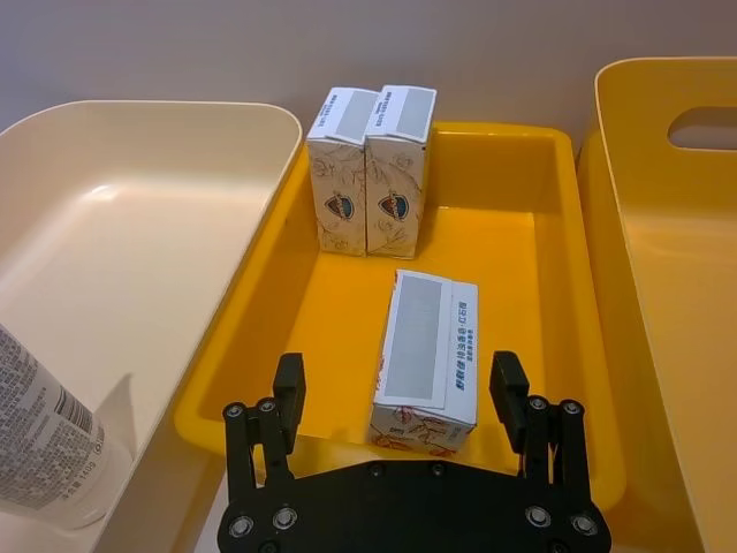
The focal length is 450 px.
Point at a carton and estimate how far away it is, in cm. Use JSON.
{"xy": [423, 411], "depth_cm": 15.1}
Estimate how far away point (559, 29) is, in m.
0.267
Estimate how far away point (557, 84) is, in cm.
29.2
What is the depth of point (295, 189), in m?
0.286
